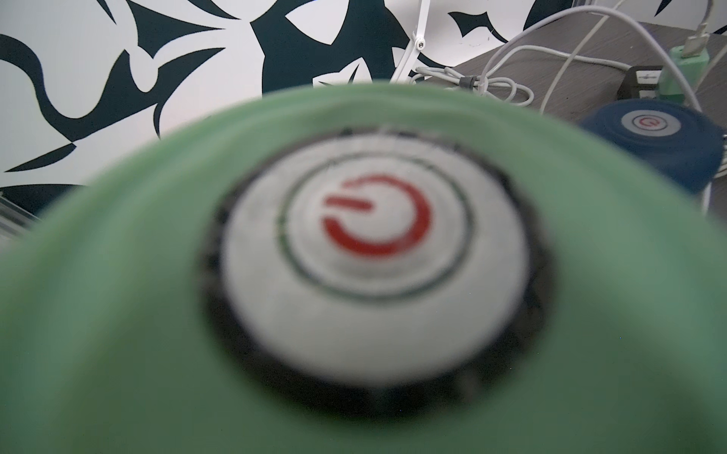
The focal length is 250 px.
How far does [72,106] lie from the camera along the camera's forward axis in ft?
1.23

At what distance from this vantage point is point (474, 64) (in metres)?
0.53

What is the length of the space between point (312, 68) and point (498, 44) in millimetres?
445

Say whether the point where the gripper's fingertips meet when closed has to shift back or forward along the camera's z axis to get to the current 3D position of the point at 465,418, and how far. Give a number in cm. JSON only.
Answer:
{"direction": "back", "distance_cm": 3.1}

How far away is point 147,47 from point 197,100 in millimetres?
83

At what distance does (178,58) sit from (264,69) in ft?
0.41

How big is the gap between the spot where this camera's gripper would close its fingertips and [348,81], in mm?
528

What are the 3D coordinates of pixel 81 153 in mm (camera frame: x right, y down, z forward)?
(-460, -98, 404)

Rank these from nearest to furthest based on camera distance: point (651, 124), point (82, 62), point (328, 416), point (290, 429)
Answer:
point (290, 429)
point (328, 416)
point (651, 124)
point (82, 62)

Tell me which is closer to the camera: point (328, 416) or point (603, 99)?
point (328, 416)

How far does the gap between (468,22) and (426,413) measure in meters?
0.69

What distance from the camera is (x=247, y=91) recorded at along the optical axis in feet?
1.50

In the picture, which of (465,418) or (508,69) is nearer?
(465,418)

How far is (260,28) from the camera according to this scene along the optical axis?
0.42 m

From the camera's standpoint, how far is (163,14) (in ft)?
1.20

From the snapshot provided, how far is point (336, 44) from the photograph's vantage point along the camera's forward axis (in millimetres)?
475

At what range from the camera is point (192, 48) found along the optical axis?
0.40 m

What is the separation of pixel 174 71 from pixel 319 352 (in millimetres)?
509

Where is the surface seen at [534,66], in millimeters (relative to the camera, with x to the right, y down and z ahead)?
(305, -266, 473)

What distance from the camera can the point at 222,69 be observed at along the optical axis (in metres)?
0.43

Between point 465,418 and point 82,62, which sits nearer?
point 465,418

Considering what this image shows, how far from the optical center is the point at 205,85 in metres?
0.43

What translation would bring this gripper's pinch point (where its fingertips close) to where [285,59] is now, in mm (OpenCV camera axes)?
(-153, -318, 361)

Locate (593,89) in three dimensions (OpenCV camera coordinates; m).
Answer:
(0.344, -0.186, 0.391)

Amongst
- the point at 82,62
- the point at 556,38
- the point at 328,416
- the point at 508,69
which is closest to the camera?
the point at 328,416

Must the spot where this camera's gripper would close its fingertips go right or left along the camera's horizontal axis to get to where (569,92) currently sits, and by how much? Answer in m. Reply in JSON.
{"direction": "right", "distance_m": 0.314}

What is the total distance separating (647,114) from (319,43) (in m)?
0.47
